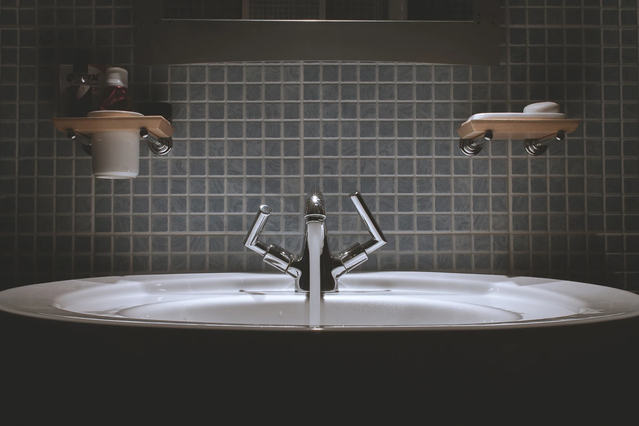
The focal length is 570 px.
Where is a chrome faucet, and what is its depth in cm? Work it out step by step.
Position in the image: (326, 257)
Endpoints: (244, 244), (384, 240)
Span in the image = √((384 - 244)² + (244 - 240)²) = 140 px
Physical span ≈ 17.8 cm
Depth = focal length × physical span / span in the image = 570 × 17.8 / 140 = 72.5 cm
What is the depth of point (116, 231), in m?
0.789
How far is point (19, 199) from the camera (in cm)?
79.0
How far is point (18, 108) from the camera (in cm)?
79.4
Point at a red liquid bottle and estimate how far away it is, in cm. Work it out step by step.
Position in the image: (116, 91)
Endpoints: (116, 109), (117, 68)
Span in the image = √((117 - 116)² + (109 - 68)²) = 41 px
Physical span ≈ 5.4 cm
Depth = focal length × physical span / span in the image = 570 × 5.4 / 41 = 75.1 cm
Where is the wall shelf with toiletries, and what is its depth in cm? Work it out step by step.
Position in the image: (117, 139)
Endpoints: (55, 127), (172, 143)
Span in the image = √((172 - 55)² + (143 - 127)²) = 118 px
Physical span ≈ 15.1 cm
Depth = focal length × physical span / span in the image = 570 × 15.1 / 118 = 72.9 cm
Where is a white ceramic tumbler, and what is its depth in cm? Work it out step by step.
Position in the image: (116, 152)
Endpoints: (113, 178), (119, 111)
Span in the image = √((119 - 113)² + (178 - 111)²) = 67 px
Physical span ≈ 8.7 cm
Depth = focal length × physical span / span in the image = 570 × 8.7 / 67 = 74.0 cm
